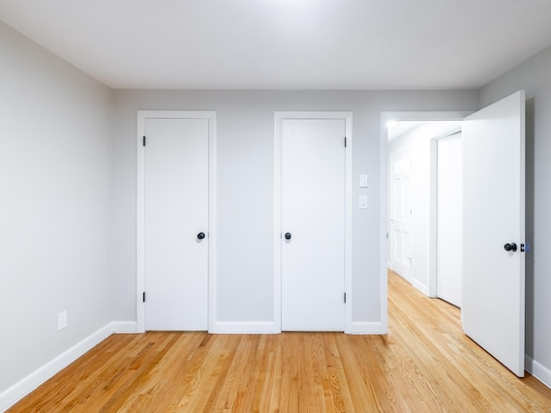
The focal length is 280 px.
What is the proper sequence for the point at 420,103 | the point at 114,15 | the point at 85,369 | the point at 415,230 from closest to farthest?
the point at 114,15 < the point at 85,369 < the point at 420,103 < the point at 415,230

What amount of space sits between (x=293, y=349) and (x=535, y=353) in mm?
1774

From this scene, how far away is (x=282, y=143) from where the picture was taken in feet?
8.78

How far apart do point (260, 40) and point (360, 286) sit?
221 cm

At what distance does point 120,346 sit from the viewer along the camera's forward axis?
2484 mm

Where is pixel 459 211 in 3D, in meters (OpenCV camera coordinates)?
(2.16, 0.06, 3.17)

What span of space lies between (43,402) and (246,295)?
1.50 m

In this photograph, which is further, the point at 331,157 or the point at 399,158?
the point at 399,158

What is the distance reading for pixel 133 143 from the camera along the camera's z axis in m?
2.76

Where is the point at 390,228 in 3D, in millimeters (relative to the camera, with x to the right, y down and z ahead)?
(2174, 418, 5160)

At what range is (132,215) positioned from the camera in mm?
2756

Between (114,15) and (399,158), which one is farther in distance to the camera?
(399,158)

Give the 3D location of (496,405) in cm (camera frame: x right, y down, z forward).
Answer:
(135, 122, 164)

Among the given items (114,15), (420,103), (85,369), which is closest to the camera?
(114,15)

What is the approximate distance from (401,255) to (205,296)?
3365mm

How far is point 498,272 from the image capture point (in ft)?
6.82

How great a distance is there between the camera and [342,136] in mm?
2644

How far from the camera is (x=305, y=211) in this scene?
2.67m

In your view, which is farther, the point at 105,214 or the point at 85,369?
the point at 105,214

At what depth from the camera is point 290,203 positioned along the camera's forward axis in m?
2.68

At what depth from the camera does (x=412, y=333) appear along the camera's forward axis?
8.50ft

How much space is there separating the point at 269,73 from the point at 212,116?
2.31ft

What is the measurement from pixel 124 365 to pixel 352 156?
8.38ft
